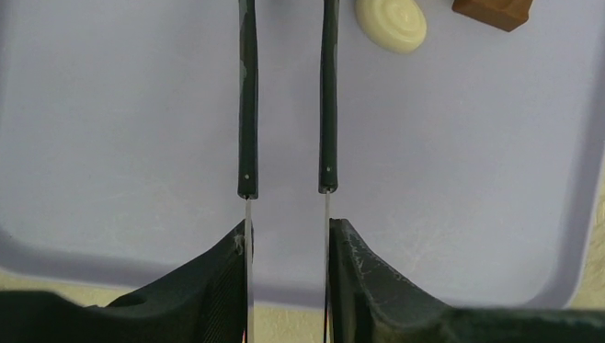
I'm trying to tell which is farther from the camera, point (467,217) or point (39,117).

Of the two, point (467,217) and point (39,117), the farther is point (467,217).

If you stretched a string from point (186,46) straight to point (398,285), how long would it be in cm?

The 3D distance between point (186,46) and point (398,285) comes to 15 centimeters.

Point (398,285) is how far from the camera in cm?

The depth of point (398,285) is 9 centimeters.

Can you tell how far point (378,72) is from the camera in cm?

Point (378,72) appears at a camera distance of 20 centimeters.

Can you see whether point (186,46) or point (401,301) is farther from the camera?

Depth comparison of point (186,46) and point (401,301): the farther is point (186,46).

